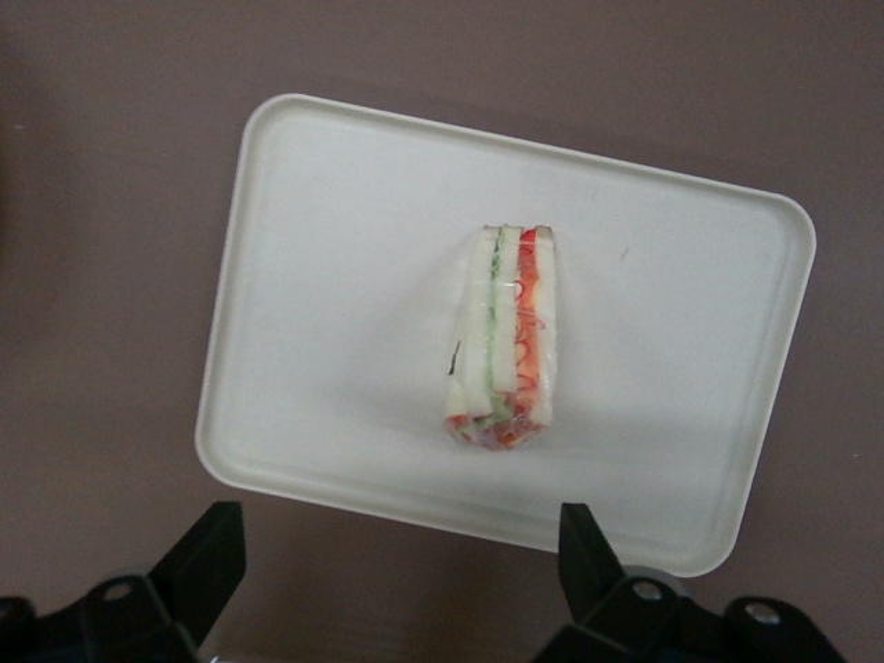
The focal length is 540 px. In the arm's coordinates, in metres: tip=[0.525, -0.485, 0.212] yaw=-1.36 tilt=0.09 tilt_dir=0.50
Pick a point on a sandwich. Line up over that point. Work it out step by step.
Sandwich: pixel (503, 339)
Where the gripper would land: (434, 393)
Gap right in the image ~ 0.042 m
Gap up in the image ~ 0.040 m
Image right, in the arm's axes = (cos(yaw), sin(yaw)) = (cos(-1.36), sin(-1.36)) = (0.209, -0.978)
Image up, in the arm's axes = (-sin(yaw), cos(yaw)) = (0.978, 0.209)
Move = gap right * image right + gap up * image up = 0.042 * (0.209, -0.978) + 0.040 * (0.978, 0.209) = (0.048, -0.033) m
New position = tip + move = (0.525, -0.485) + (0.048, -0.033) = (0.573, -0.518) m
Distance to move = sqrt(0.048**2 + (-0.033)**2) = 0.058 m
Lined up before the move (within 0.02 m)? 0.058 >= 0.02, so no
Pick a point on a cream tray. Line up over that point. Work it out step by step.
Cream tray: pixel (333, 236)
Where the gripper would land: (434, 393)
Gap right in the image ~ -0.065 m
Gap up in the image ~ 0.106 m
Image right, in the arm's axes = (cos(yaw), sin(yaw)) = (cos(-1.36), sin(-1.36)) = (0.209, -0.978)
Image up, in the arm's axes = (-sin(yaw), cos(yaw)) = (0.978, 0.209)
Move = gap right * image right + gap up * image up = -0.065 * (0.209, -0.978) + 0.106 * (0.978, 0.209) = (0.090, 0.086) m
New position = tip + move = (0.525, -0.485) + (0.090, 0.086) = (0.615, -0.399) m
Distance to move = sqrt(0.090**2 + 0.086**2) = 0.124 m
Lined up before the move (within 0.02 m)? 0.124 >= 0.02, so no
